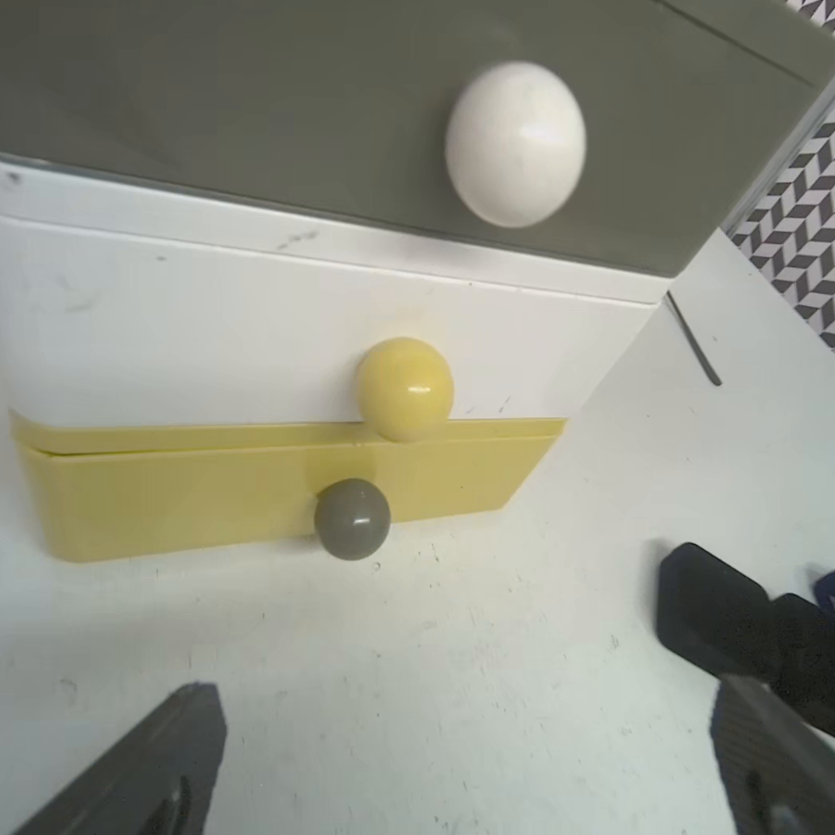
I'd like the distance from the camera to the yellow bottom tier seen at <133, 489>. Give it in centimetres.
~17.1 centimetres
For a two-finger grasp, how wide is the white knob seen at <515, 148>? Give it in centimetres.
~3.1 centimetres
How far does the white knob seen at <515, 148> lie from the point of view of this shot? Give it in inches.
~4.4 inches
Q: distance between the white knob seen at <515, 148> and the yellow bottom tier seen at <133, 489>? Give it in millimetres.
~151 millimetres
